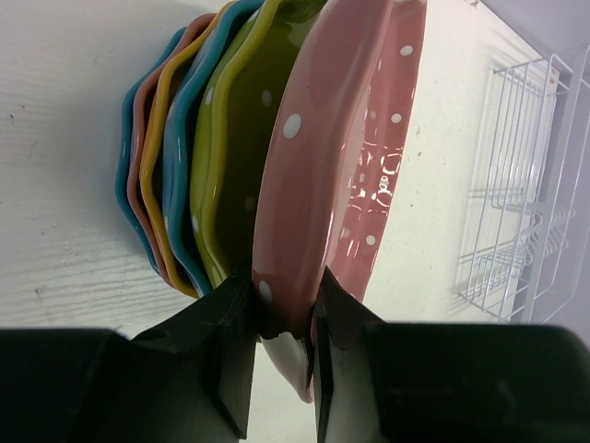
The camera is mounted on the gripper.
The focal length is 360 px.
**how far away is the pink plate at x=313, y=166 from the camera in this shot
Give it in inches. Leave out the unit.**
4.0

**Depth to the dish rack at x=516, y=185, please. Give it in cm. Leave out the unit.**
68.8

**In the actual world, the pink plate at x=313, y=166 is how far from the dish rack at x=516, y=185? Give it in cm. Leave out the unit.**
72.3

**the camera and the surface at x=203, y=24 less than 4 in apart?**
no

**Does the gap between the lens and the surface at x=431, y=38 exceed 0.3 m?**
yes

